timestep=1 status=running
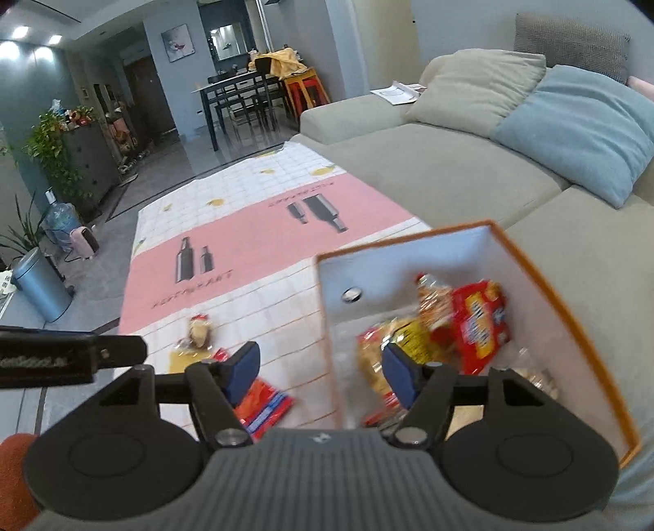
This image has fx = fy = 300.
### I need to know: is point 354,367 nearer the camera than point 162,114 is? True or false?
true

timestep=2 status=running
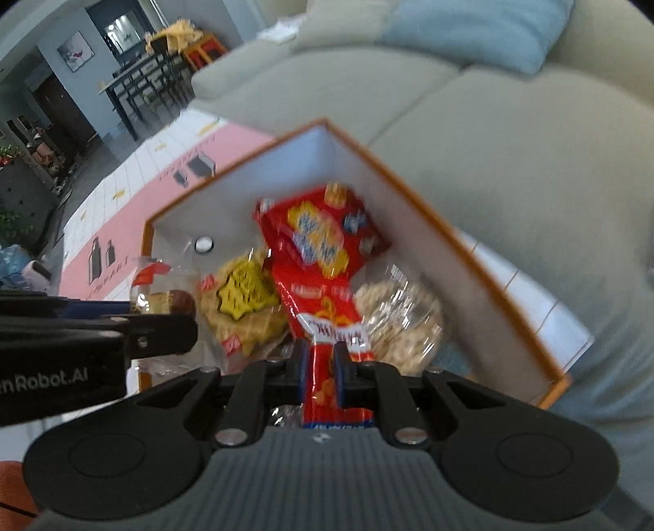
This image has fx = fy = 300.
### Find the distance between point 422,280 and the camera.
The camera is 8.7 inches from point 422,280.

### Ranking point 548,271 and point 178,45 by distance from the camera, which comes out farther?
Point 178,45 is farther.

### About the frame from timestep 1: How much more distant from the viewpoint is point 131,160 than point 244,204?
Depth difference is 122.4 inches.

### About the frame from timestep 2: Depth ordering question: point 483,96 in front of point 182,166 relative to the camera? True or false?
true

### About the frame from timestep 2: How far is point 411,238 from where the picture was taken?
Maybe 8.7 inches.

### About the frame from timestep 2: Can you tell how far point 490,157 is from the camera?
I'd say 12.9 inches.

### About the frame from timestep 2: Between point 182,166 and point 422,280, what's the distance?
Roughly 23.5 inches in a straight line.

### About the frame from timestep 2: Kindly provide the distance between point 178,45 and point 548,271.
Estimated: 126.1 inches.

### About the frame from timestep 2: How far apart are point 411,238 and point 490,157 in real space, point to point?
They're about 8.6 inches apart.

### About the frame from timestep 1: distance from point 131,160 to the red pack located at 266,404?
Approximately 195.8 inches.

